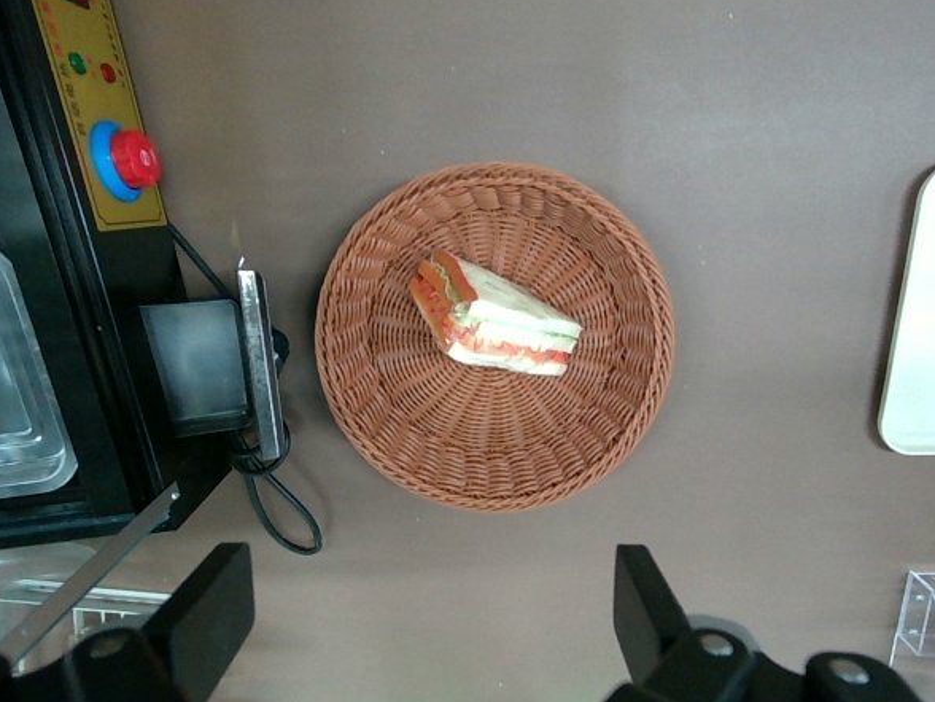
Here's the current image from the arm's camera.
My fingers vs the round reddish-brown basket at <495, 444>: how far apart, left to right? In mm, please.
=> Right by 24 millimetres
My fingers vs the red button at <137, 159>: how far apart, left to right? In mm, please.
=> Left by 246 millimetres
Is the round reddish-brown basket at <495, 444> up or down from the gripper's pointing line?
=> Down
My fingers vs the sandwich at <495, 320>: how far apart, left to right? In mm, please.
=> Right by 21 millimetres
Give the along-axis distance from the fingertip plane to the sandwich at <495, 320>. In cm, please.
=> 27 centimetres
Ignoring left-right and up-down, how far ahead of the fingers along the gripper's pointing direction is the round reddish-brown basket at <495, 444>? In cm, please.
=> 40 centimetres
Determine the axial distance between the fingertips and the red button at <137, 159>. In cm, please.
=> 33 centimetres
